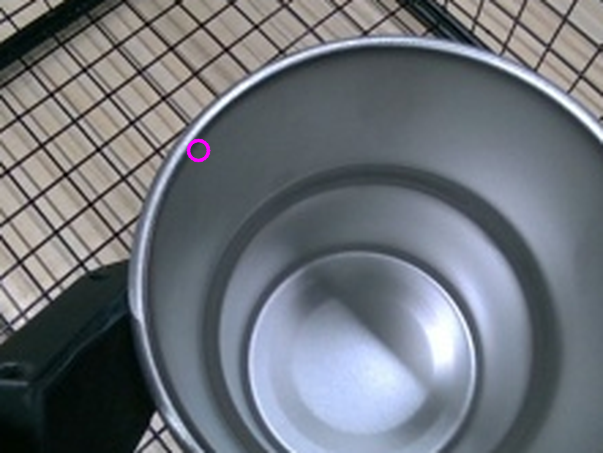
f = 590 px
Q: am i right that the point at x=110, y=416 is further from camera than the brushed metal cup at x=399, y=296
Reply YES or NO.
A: NO
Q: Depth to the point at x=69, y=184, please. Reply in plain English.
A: From the viewpoint of this photo, the point at x=69, y=184 is 18.8 cm away.
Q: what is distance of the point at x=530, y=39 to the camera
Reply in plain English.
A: The point at x=530, y=39 lies at roughly 19.7 cm from the camera.
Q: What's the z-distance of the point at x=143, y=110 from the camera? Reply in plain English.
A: From the lens, the point at x=143, y=110 is about 19.6 cm away.
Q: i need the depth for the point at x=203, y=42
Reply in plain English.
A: The z-distance from the camera to the point at x=203, y=42 is 20.3 cm.
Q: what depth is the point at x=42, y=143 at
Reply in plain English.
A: The range from the camera to the point at x=42, y=143 is 19.1 cm.
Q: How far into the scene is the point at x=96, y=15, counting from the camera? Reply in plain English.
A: The point at x=96, y=15 has a depth from the camera of 20.7 cm.
